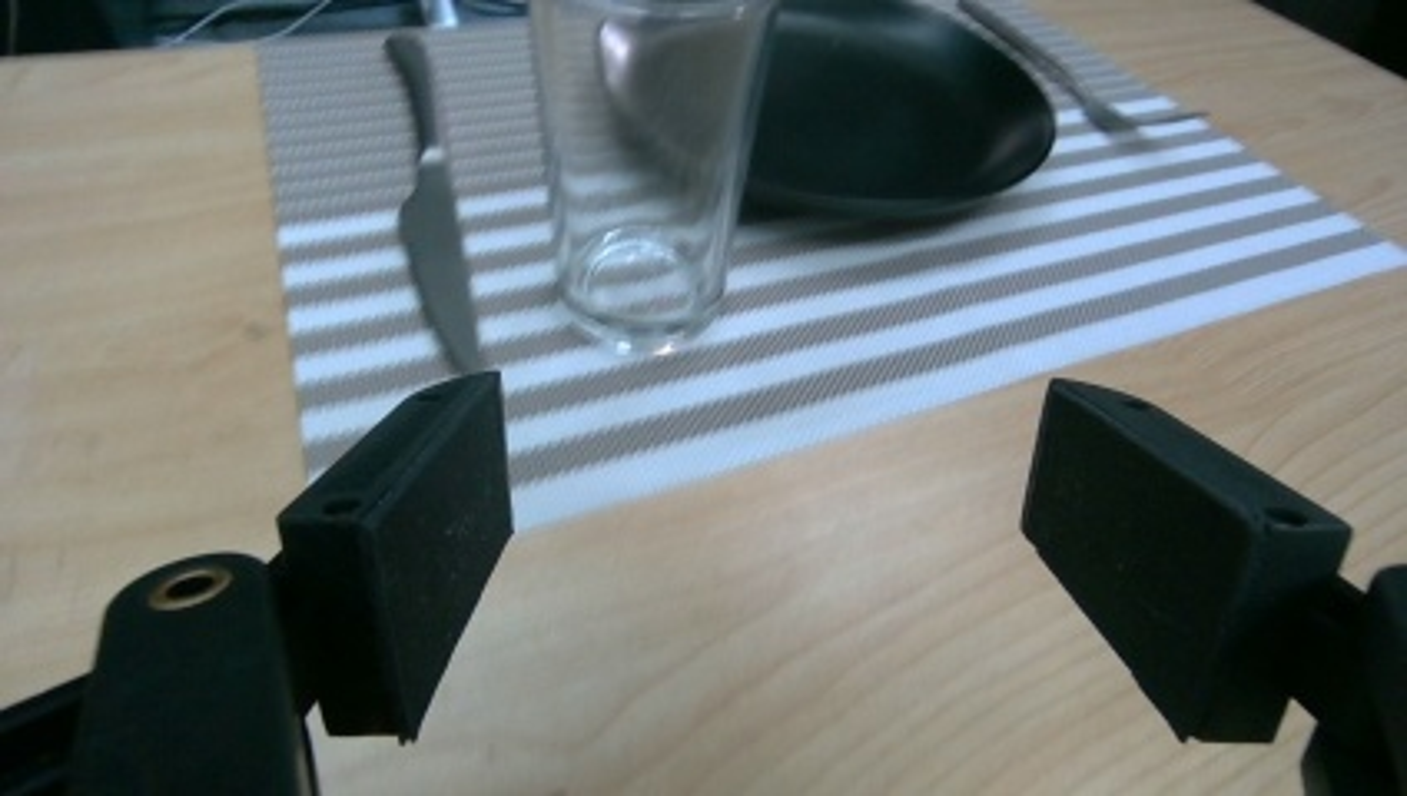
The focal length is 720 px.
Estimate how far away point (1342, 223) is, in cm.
33.3
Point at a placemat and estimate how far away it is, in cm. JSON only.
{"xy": [1156, 237], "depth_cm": 31.0}
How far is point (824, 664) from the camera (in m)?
0.178
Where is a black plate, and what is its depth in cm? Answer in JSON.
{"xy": [907, 124], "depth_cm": 33.1}
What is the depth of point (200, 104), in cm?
30.1
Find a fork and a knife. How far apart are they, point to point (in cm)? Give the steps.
Fork: pixel (1106, 117), depth ≈ 37.2 cm
Knife: pixel (426, 223), depth ≈ 26.2 cm
Offset across the image ≈ 32.3 cm
Depth offset = 37.2 − 26.2 = 11.0 cm
Straight-line distance = √(offset across the image² + depth offset²) = √(32.3² + 11.0²) = 34.1 cm
